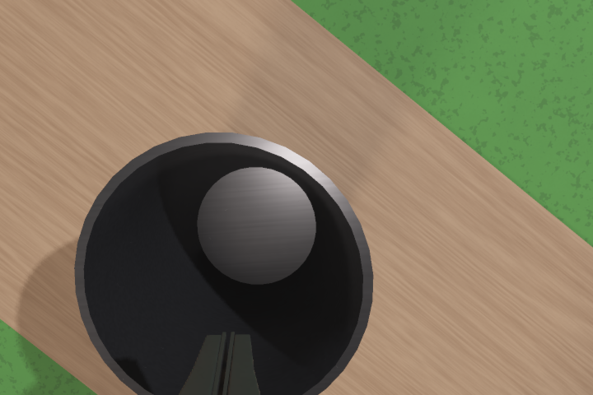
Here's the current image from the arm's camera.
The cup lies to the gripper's left.
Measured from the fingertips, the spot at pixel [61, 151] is 18.2 cm away.
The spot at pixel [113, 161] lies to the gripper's left.
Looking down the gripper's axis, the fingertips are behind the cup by 13.4 cm.
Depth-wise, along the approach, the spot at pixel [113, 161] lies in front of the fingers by 15.1 cm.
